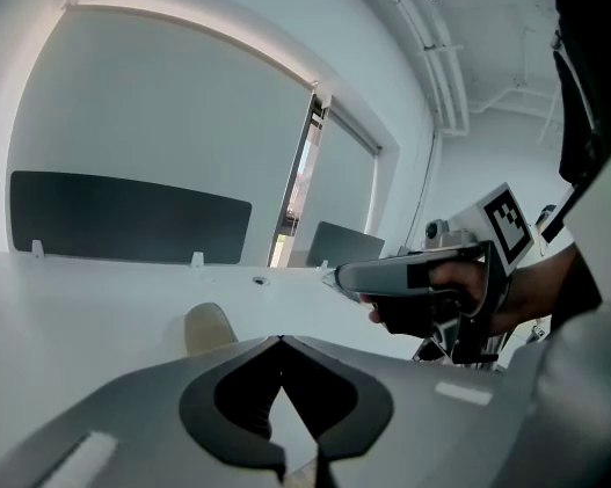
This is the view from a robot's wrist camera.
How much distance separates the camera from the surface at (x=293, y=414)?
0.197 m
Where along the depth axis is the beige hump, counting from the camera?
0.228 m
